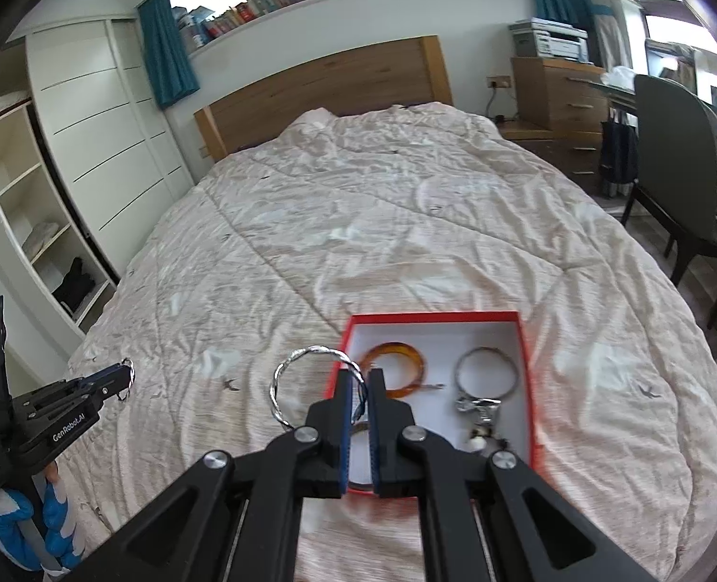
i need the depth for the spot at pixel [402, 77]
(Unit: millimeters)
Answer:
1330 mm
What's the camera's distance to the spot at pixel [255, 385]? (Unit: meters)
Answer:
0.354 m
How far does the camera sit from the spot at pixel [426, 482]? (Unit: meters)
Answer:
0.060 m
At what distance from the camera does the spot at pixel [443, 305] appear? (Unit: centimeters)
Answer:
38.2 cm
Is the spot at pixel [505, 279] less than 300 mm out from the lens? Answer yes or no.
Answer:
no
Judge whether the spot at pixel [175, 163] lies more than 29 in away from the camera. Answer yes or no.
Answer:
yes
